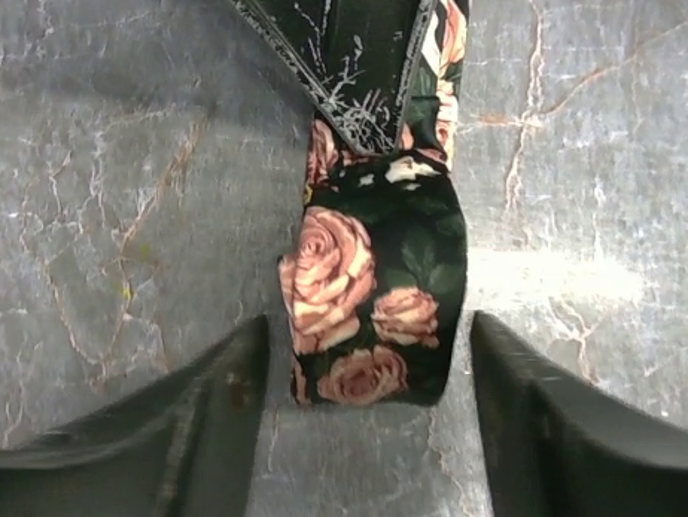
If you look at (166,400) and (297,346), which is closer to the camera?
(166,400)

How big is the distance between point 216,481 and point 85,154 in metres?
0.113

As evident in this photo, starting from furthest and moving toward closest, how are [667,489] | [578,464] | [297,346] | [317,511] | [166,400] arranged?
[317,511], [297,346], [166,400], [578,464], [667,489]

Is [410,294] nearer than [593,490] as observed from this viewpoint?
No

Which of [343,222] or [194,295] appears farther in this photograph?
[194,295]

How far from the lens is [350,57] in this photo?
146 millimetres

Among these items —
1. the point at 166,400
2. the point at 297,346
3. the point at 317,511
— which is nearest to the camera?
the point at 166,400

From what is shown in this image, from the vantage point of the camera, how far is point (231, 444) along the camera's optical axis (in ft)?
0.366

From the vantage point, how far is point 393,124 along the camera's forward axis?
15.7 cm

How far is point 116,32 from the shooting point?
18.1 centimetres

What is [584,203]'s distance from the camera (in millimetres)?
182

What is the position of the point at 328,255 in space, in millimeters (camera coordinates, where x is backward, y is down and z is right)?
(-137, -1, -4)

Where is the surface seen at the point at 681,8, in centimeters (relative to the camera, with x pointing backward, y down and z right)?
(-19.6, -8.8, 11.8)

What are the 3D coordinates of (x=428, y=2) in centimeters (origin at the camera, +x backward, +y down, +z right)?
(-13.4, -5.9, 2.0)

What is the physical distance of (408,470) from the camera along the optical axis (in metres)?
0.166

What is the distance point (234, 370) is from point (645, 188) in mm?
146

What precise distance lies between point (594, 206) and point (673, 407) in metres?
0.067

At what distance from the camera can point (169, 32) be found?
0.182 metres

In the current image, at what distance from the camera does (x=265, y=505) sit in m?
0.162

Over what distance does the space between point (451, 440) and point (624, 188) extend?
97 mm

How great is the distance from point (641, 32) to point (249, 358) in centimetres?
17.1

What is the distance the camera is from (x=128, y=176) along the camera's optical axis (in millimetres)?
174

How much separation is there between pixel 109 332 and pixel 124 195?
1.56 inches
